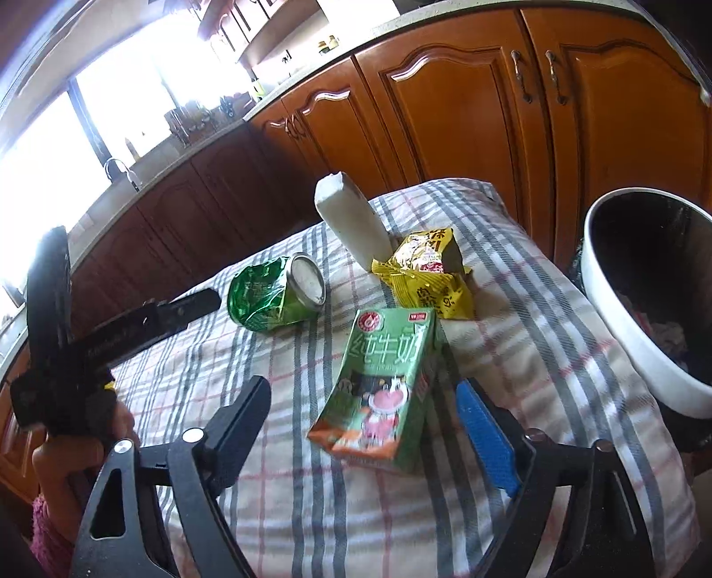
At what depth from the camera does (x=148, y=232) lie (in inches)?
40.17

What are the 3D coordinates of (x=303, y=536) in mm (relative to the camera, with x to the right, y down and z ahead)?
(-32, 126, 106)

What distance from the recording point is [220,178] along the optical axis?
3.816ft

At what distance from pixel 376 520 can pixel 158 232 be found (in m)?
1.469

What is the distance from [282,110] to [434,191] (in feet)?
3.215

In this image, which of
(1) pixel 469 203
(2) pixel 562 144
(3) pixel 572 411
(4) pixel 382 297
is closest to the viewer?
(3) pixel 572 411

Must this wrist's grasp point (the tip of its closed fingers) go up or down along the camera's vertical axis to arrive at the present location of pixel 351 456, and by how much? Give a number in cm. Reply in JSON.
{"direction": "down", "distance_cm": 3.1}

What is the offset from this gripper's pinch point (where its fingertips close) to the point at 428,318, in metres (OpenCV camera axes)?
(0.034, -0.029, 0.011)

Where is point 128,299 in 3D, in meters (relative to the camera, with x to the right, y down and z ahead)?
(-1.214, -0.025, 1.047)

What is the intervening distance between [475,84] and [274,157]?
43.30 inches

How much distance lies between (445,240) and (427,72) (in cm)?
57.8

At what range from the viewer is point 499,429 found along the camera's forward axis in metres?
0.074

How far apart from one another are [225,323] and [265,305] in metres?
0.097

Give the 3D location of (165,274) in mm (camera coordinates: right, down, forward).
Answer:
(-1013, -156, 1146)

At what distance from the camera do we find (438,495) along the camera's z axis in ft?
0.340

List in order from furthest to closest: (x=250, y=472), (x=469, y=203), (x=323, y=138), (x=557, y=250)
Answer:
(x=323, y=138), (x=557, y=250), (x=469, y=203), (x=250, y=472)

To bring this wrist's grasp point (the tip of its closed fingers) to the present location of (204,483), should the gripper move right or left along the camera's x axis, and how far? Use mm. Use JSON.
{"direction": "left", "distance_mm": 42}

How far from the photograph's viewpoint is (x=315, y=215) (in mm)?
1376

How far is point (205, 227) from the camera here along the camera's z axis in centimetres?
121.3

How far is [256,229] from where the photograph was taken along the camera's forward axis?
54.90 inches

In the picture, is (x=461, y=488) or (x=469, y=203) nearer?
(x=461, y=488)

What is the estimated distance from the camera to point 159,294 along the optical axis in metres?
1.155

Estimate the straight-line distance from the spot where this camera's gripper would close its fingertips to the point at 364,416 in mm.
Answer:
18

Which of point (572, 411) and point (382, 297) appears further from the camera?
point (382, 297)

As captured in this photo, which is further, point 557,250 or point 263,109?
point 263,109

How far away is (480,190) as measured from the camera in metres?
0.298

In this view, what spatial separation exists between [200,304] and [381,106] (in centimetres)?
72.1
